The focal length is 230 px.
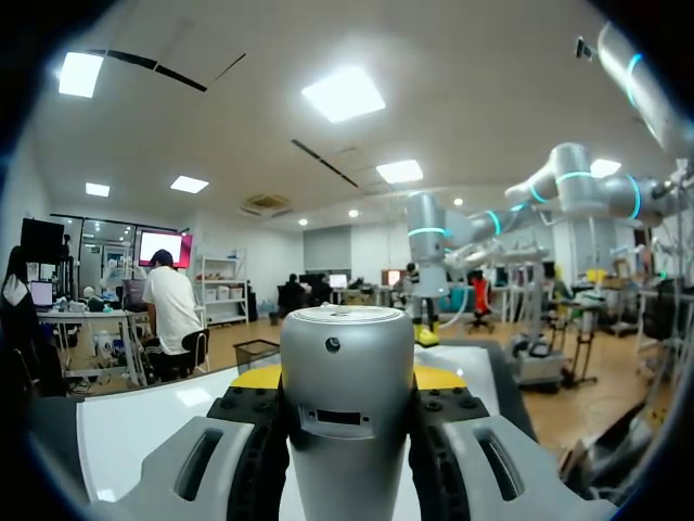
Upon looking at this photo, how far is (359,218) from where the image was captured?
535.8 centimetres

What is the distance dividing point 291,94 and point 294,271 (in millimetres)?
4874

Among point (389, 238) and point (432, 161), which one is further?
point (389, 238)

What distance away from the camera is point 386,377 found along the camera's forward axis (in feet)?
0.23

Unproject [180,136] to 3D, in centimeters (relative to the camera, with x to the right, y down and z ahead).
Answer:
(-201.0, -155.1, 177.8)

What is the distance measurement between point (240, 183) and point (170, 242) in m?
1.96

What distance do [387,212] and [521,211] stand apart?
457.9 centimetres

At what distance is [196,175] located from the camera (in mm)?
2769

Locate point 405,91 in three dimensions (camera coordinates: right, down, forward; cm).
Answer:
(48.0, -161.9, 160.2)

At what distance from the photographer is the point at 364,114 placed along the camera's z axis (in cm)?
197.6

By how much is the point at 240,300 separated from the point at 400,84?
4.91m

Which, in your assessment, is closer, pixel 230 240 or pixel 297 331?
pixel 297 331

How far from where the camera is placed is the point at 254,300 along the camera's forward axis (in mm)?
5079

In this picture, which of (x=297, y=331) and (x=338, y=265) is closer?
(x=297, y=331)

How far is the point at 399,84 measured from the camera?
1.50 metres

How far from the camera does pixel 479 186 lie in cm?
345.4

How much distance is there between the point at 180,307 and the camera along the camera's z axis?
121.4 centimetres

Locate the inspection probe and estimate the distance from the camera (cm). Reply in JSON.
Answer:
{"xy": [347, 445], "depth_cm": 6.3}
